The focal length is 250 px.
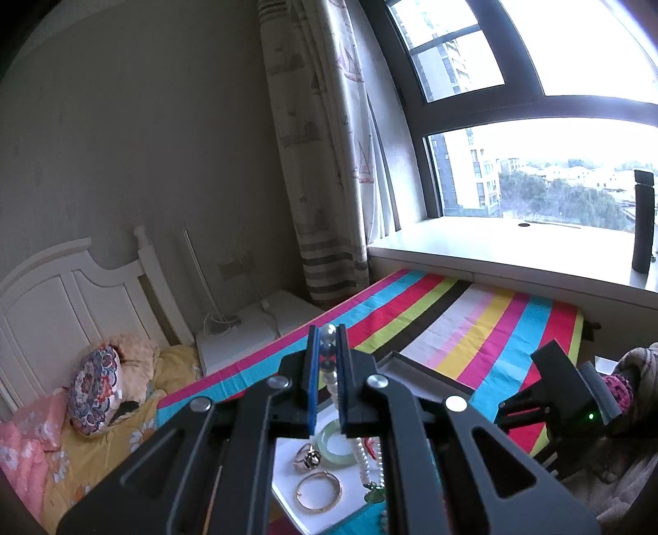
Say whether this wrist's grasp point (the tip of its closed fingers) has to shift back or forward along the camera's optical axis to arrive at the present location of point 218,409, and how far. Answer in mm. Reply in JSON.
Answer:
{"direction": "back", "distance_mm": 62}

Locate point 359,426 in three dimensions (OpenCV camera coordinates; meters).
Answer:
(0.010, 0.047, 0.066)

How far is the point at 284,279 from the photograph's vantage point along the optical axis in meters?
1.32

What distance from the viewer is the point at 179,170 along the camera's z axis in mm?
946

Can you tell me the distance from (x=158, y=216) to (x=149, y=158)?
280 mm

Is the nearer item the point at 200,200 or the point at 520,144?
the point at 520,144

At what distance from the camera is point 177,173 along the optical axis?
0.94 meters

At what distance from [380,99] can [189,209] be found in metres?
0.96

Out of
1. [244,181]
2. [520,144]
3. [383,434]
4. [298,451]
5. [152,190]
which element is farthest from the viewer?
[244,181]

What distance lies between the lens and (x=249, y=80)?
1.00m

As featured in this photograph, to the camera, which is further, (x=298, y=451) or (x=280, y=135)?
(x=280, y=135)

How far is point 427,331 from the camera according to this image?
489 mm

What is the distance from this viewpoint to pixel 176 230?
3.215 ft

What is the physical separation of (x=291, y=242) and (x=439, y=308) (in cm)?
91.6

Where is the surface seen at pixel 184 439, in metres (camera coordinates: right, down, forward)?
(-0.040, 0.047, 0.050)

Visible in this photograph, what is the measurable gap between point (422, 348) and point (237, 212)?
1.01 metres

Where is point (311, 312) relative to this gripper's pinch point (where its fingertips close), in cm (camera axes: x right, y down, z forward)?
(-6.5, 13.3, 88.5)

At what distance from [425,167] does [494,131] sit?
1.216 ft

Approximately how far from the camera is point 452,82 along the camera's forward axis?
72.0 centimetres

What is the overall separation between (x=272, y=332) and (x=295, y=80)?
1.06m

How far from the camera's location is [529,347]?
0.34 m

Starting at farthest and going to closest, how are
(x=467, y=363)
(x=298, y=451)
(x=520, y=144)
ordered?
1. (x=520, y=144)
2. (x=467, y=363)
3. (x=298, y=451)

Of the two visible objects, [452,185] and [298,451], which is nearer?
[298,451]

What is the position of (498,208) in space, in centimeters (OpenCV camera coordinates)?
(72.2, -26.3, 87.4)

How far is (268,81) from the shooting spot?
0.91 m

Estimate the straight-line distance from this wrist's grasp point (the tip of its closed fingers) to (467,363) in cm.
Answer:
36.5

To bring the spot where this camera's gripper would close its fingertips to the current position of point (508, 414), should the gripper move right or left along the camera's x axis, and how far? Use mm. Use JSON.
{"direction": "right", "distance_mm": 202}
